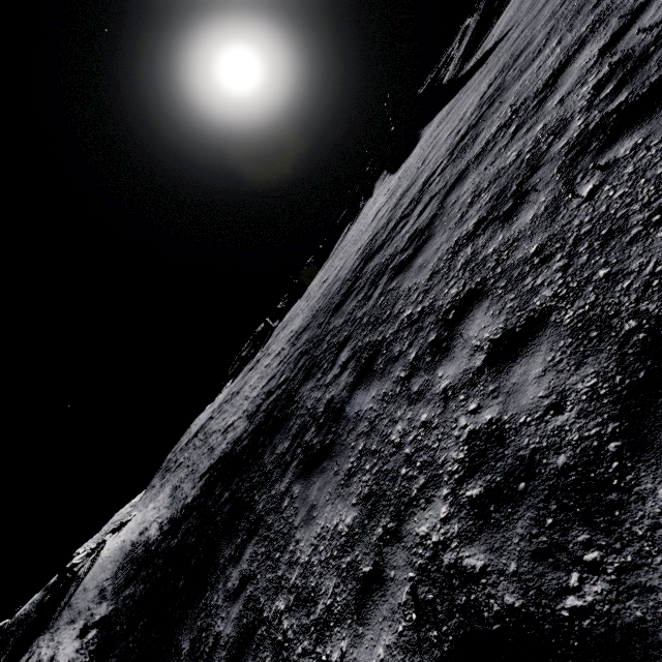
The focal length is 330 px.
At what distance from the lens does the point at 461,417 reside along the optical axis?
280 centimetres

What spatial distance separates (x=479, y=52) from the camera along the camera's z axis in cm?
2067

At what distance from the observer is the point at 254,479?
8.43 m

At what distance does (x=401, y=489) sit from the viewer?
304 centimetres

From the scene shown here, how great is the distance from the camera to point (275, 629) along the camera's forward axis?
3869mm

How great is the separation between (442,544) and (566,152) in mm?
3935

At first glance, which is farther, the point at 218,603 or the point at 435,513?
the point at 218,603

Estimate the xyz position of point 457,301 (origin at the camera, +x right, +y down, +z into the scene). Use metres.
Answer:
(1.48, -0.35, 3.88)

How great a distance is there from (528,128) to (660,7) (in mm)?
1532

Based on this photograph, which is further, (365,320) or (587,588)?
(365,320)

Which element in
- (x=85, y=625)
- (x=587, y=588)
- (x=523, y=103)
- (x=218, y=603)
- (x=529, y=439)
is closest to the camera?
(x=587, y=588)

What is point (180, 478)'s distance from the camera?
66.5 feet

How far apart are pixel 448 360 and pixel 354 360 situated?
117 inches

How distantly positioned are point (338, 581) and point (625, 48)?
20.5ft

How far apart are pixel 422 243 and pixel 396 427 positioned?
3970 millimetres

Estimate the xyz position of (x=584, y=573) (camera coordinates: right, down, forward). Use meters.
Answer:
(1.16, 1.11, 1.51)

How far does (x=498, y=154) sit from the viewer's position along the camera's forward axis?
528 cm

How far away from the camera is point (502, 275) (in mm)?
3322

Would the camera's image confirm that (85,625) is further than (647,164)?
Yes

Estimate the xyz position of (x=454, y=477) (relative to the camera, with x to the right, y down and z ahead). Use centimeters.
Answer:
(95, 112, 254)

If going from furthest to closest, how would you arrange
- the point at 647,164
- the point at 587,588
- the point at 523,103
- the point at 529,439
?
the point at 523,103
the point at 647,164
the point at 529,439
the point at 587,588

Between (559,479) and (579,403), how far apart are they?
1.49 ft

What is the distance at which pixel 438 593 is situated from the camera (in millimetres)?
2148
